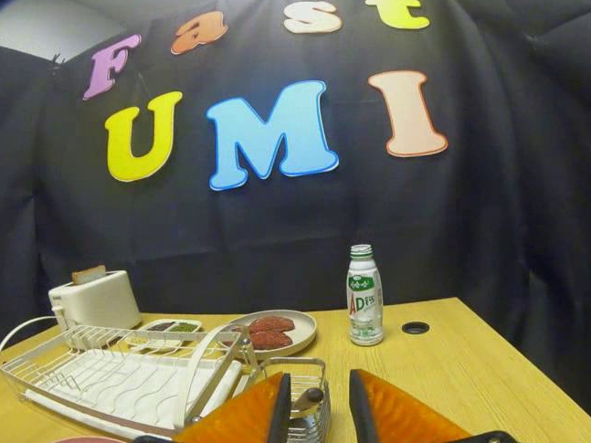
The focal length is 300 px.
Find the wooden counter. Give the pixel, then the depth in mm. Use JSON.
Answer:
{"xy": [456, 392], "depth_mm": 275}

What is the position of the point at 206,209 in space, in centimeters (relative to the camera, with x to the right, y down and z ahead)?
(-23.7, -4.1, 78.1)

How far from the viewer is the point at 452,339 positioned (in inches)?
17.13

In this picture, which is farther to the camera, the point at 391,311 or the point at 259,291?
the point at 259,291

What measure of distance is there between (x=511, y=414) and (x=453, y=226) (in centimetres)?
56.3

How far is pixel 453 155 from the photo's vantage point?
68.1 centimetres

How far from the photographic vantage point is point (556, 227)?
52.3cm

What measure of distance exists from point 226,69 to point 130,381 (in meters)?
0.920

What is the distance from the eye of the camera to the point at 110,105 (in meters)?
0.849

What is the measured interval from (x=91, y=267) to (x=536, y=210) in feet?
4.476

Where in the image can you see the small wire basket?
(310, 424)

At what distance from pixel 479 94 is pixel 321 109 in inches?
18.04

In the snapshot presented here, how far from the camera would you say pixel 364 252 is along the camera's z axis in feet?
1.570

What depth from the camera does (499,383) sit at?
0.264 m

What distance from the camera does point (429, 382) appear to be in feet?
1.039

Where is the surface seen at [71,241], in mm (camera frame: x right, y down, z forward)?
(-809, 49, 857)

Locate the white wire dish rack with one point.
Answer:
[127, 378]

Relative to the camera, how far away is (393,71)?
0.708 metres

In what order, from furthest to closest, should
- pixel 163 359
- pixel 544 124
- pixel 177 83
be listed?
1. pixel 177 83
2. pixel 544 124
3. pixel 163 359
